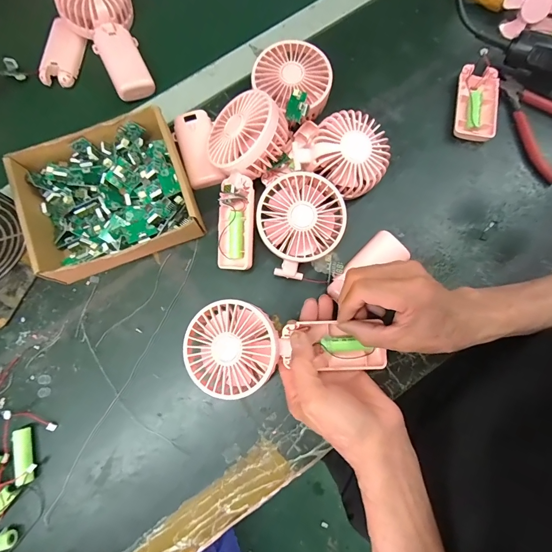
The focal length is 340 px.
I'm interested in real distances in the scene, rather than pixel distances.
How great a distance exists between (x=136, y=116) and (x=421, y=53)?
1.177 ft

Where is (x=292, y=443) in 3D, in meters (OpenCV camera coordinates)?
(0.017, 0.166, 0.339)

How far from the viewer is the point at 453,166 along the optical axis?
39.6 cm

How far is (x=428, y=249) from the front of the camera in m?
0.382

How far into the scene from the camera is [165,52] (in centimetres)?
83.0

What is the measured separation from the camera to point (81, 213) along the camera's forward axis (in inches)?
14.71

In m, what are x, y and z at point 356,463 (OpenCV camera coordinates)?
(0.063, 0.145, 0.264)

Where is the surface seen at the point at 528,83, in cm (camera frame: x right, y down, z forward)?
(29.4, -22.3, 39.7)

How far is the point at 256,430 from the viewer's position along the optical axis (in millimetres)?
343

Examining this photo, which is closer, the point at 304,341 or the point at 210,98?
the point at 304,341

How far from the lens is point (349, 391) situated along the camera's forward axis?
0.291 metres

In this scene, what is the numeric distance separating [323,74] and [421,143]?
0.454 ft

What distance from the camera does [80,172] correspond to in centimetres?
37.2

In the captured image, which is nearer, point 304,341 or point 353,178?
point 304,341

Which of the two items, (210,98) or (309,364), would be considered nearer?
(309,364)

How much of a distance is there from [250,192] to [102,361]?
9.18 inches

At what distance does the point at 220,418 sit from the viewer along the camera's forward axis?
0.347m

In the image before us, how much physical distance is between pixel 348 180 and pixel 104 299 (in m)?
0.292

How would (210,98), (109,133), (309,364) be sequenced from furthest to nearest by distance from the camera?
(210,98) → (109,133) → (309,364)

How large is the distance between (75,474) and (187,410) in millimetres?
122

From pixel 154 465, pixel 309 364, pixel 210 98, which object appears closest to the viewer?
pixel 309 364

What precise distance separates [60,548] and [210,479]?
150 mm

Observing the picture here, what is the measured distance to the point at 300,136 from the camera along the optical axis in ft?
1.296
